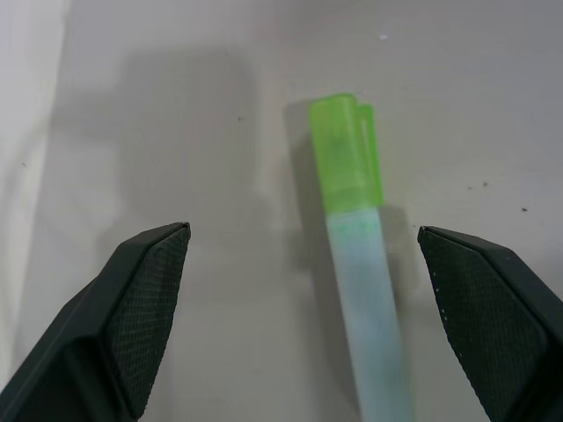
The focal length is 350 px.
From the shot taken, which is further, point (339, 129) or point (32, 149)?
point (32, 149)

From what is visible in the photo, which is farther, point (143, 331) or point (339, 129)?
point (339, 129)

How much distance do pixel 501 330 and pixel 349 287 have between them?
4.7cm

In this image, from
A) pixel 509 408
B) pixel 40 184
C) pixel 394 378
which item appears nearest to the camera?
pixel 509 408

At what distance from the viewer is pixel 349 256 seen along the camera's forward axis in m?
0.109

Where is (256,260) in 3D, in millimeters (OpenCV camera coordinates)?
(-9, 18, 128)

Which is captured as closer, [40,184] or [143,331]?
[143,331]

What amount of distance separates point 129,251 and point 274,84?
0.282 feet

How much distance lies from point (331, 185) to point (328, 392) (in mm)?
71

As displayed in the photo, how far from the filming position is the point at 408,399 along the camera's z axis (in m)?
0.105

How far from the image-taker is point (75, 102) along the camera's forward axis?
0.523ft

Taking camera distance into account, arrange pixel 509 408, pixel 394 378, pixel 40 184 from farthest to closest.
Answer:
pixel 40 184, pixel 394 378, pixel 509 408

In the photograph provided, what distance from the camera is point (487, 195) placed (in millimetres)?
109

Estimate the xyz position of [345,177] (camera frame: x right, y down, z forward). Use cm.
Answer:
(2.0, -1.1, 10.9)

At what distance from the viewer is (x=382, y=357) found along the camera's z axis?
10.4 cm

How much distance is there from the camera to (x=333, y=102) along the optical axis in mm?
110

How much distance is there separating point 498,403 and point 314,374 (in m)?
0.063

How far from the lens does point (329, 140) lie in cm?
11.0

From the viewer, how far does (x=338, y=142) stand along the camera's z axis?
110 mm

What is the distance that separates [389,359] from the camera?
104 millimetres

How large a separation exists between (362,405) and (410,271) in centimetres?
4.5

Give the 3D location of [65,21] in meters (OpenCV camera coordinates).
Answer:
(-0.103, -0.092, 0.164)

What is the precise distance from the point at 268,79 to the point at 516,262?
0.101 meters
